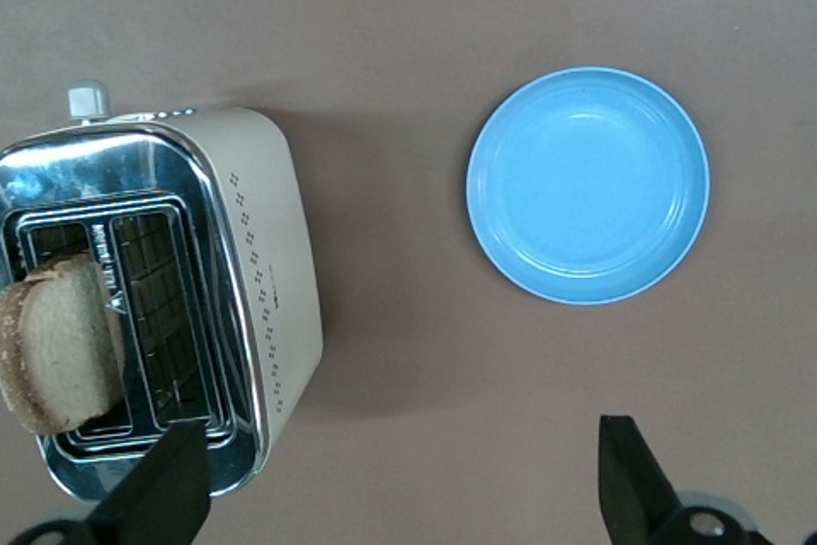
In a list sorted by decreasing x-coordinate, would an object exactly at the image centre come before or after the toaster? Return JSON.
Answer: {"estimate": "before"}
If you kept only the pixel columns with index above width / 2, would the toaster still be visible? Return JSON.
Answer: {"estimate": "no"}
